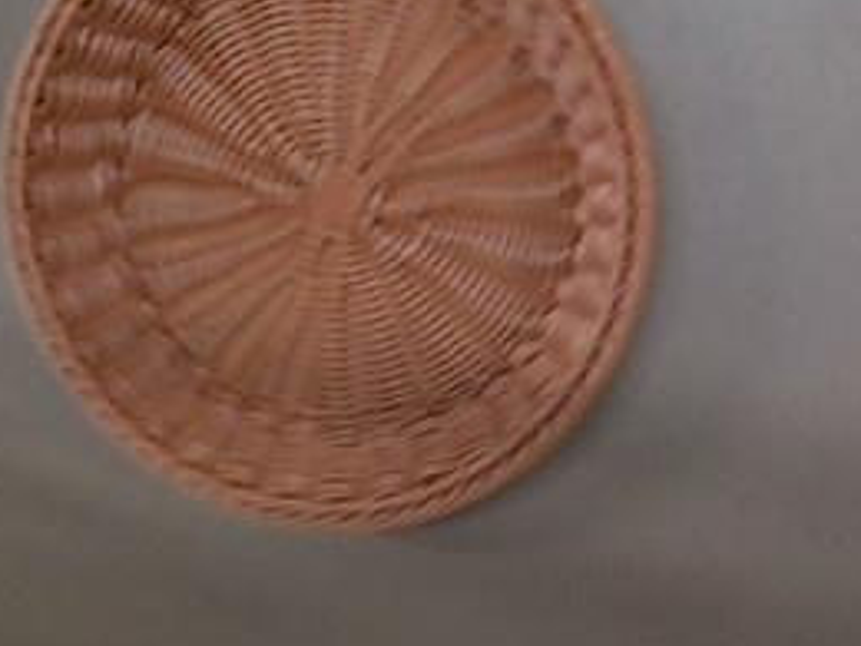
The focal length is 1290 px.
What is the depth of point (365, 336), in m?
0.61
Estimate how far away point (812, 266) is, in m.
0.60
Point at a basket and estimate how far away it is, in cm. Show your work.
Location: (329, 183)
Endpoints: (4, 193), (654, 193)
Size in the image = 654 − 4 = 650 px
Actual size ≈ 28.9 cm
Depth = focal length × actual size / size in the image = 1290 × 28.9 / 650 = 57.4 cm
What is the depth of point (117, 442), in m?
0.59
